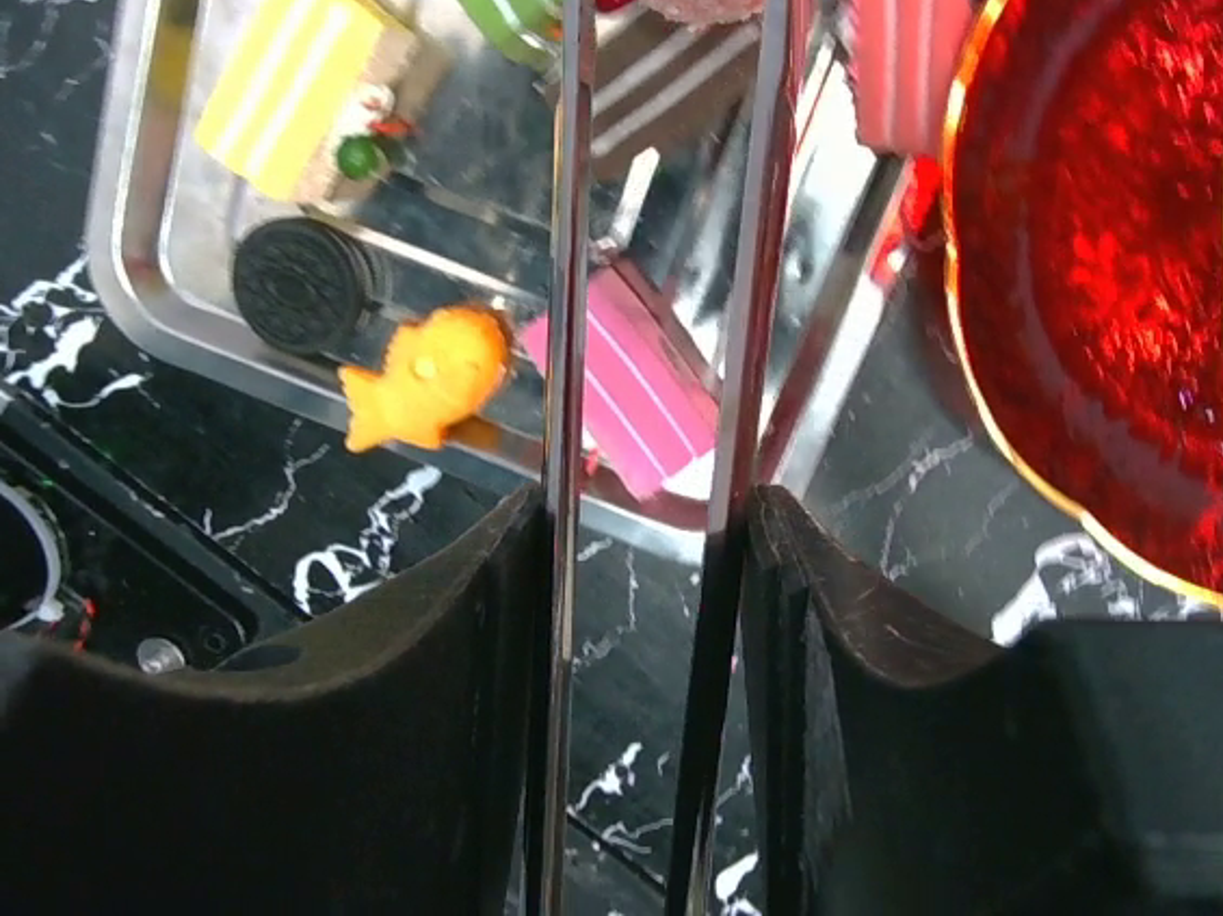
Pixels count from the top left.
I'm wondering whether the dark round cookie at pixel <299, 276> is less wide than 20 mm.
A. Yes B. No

B. No

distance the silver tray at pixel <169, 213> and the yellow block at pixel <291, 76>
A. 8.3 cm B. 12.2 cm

A. 8.3 cm

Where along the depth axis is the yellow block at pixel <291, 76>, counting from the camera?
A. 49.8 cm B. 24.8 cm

B. 24.8 cm

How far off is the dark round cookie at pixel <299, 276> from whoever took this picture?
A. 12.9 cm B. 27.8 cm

B. 27.8 cm

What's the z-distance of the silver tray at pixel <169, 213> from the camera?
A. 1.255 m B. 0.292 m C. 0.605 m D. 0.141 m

B. 0.292 m

